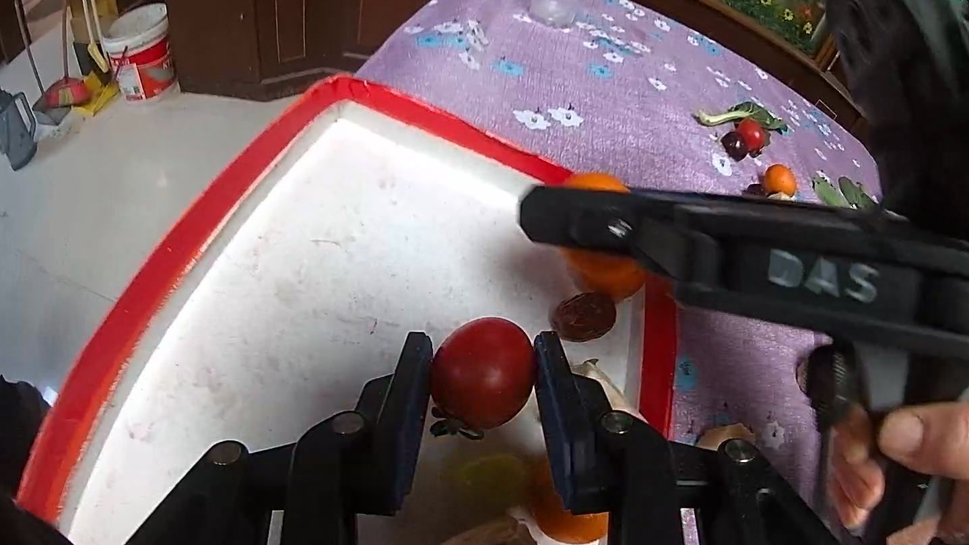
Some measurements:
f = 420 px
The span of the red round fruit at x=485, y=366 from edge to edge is 2.8 centimeters.
